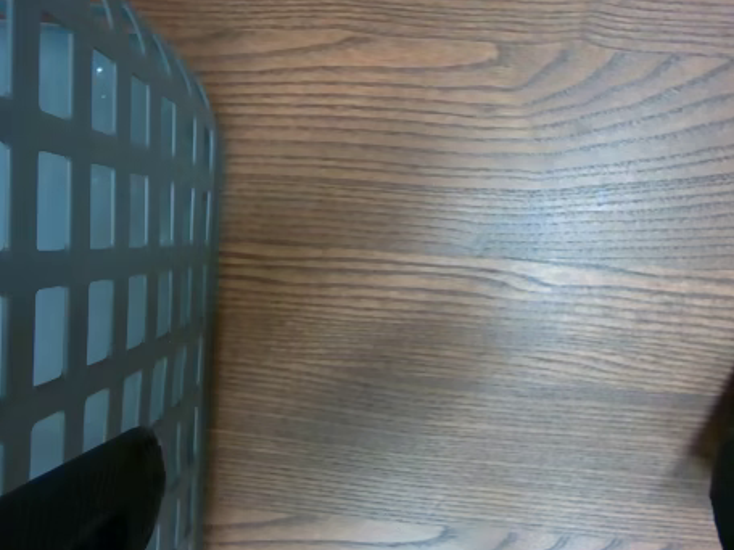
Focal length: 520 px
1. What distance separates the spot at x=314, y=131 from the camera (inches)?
12 in.
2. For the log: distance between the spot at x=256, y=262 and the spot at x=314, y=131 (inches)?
3 in.
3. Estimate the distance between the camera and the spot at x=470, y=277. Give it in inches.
12 in.
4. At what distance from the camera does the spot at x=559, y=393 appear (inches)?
12 in.
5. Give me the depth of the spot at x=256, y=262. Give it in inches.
13 in.
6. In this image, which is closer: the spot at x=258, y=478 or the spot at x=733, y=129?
The spot at x=733, y=129.
